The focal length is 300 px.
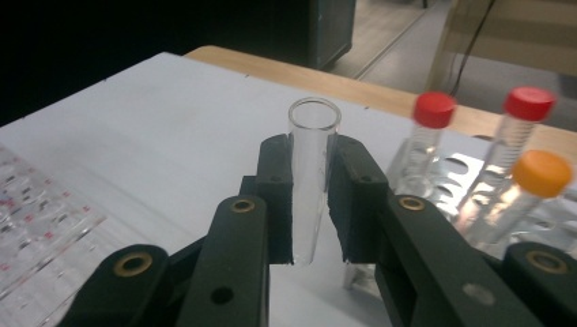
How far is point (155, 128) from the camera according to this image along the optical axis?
1.239 feet

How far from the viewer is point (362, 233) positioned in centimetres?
8.2

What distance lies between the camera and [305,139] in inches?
3.37

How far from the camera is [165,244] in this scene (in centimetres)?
25.4

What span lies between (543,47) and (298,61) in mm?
1029

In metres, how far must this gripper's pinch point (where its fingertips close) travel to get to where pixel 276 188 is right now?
0.04

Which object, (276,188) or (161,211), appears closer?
(276,188)

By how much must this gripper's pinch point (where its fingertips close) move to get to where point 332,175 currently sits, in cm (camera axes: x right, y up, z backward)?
(0.6, 0.3, 1.5)

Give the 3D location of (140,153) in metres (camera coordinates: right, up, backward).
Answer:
(-0.171, 0.012, -0.343)

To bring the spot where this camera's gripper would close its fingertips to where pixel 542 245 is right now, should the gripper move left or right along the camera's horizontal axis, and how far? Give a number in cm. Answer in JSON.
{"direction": "right", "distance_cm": 4.5}

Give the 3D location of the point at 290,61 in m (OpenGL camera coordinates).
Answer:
(0.012, 0.533, -1.555)

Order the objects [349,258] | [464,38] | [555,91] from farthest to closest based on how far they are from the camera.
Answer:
[555,91]
[464,38]
[349,258]

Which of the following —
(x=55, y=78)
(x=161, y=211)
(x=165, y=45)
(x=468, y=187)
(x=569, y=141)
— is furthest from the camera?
(x=165, y=45)

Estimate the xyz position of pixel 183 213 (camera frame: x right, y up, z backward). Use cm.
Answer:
(-9.9, -4.7, -27.8)

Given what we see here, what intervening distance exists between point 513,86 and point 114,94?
6.884ft

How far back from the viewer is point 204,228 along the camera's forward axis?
0.27 meters

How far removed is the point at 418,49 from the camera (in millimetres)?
2210

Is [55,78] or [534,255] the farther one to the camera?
[55,78]

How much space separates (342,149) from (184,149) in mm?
288

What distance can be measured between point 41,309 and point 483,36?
59.80 inches

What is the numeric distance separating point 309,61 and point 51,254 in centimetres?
152.9

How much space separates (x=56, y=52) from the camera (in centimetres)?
75.5

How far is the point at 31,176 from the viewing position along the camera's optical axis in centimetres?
21.9

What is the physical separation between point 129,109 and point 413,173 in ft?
1.26

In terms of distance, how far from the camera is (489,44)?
3.963 feet

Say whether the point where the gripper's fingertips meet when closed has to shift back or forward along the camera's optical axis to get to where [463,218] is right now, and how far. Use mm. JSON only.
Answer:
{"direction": "forward", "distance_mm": 60}
